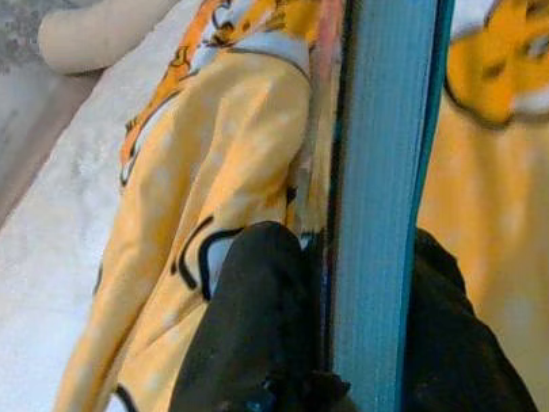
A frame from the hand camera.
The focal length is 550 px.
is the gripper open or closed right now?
closed around something
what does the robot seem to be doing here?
it seems to be gripping a thick book to pick it up or put it down.
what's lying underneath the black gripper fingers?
a yellow and orange patterned cloth
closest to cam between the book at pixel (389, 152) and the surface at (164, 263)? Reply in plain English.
That would be the book at pixel (389, 152).
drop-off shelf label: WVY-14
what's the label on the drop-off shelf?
WVY-14
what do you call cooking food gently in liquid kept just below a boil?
simmering
